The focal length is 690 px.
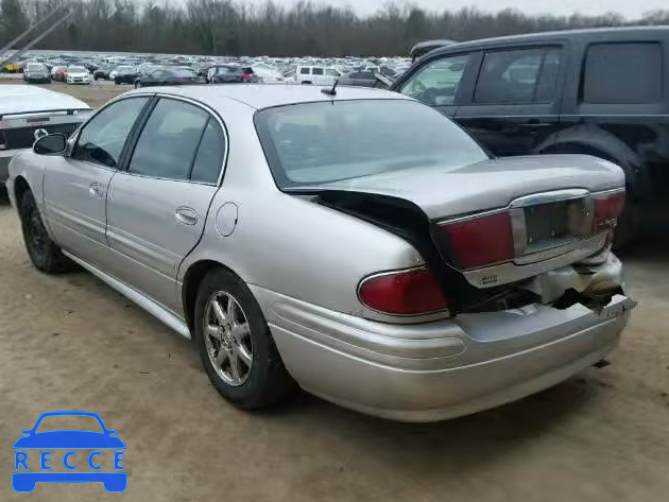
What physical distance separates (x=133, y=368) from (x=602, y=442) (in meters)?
2.40

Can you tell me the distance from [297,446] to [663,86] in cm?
399

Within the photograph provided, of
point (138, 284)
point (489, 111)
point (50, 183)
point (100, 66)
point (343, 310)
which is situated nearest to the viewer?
point (343, 310)

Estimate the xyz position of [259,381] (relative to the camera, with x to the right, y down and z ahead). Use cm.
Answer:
(-34, 58, 308)

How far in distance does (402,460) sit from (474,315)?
72cm

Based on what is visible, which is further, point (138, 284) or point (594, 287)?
point (138, 284)

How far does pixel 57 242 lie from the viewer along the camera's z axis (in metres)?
5.06

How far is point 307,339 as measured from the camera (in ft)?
9.02

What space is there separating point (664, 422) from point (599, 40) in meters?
3.57

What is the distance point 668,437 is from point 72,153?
4.00m

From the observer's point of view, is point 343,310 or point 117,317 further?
point 117,317

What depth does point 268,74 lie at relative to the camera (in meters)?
47.2

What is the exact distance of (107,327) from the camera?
437 cm

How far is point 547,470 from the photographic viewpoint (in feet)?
9.12

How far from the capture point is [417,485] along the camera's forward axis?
8.89ft

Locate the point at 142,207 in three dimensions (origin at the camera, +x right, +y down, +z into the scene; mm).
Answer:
(-1043, -237, 3749)

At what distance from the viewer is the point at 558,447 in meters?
2.94

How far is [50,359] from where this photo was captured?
3.88 metres

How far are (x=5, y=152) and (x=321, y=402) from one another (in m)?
5.55

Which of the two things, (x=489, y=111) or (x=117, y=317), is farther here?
(x=489, y=111)

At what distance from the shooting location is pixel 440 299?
2.55 m

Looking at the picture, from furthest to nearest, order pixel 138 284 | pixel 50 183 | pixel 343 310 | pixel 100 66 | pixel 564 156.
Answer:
pixel 100 66 > pixel 50 183 > pixel 138 284 > pixel 564 156 > pixel 343 310

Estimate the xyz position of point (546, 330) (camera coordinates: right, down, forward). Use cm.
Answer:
(84, 32, 274)
